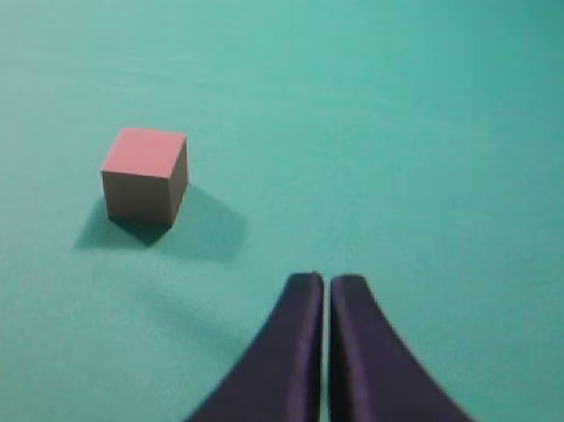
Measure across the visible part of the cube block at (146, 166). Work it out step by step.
Real size ~ 4.3 cm
Endpoints: (134, 223), (154, 129)
Size in the image = sqrt((154 - 134)**2 + (223 - 129)**2) = 96 px
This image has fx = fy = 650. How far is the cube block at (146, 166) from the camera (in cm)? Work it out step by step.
Distance = focal length * real size / size in the image = 650 * 4.3 / 96 = 29.1 cm
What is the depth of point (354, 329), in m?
0.093
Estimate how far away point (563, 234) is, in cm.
30.3
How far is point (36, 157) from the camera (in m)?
0.325
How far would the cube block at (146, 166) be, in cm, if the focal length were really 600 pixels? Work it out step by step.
Distance = focal length * real size / size in the image = 600 * 4.3 / 96 = 26.9 cm
